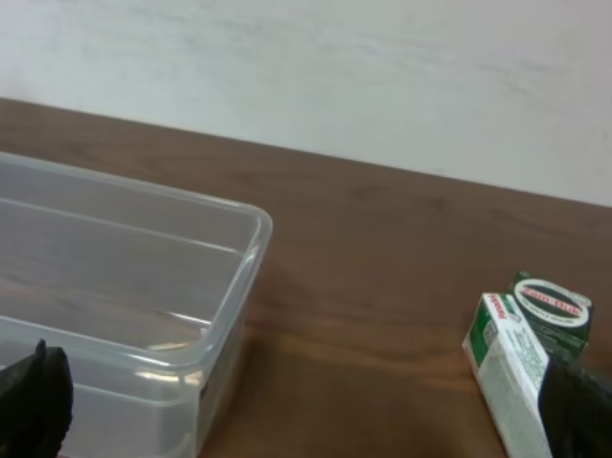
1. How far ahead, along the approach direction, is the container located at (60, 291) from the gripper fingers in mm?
213mm.
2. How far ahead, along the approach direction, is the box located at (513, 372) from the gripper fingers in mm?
141mm.
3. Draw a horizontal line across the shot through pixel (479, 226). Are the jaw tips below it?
Yes.
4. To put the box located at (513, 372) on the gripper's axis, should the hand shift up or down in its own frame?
Down.
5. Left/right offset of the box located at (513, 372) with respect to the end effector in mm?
120mm right.
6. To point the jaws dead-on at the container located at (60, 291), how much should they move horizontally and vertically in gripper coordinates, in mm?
176mm left; 119mm down.
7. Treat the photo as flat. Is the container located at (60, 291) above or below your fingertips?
Above.
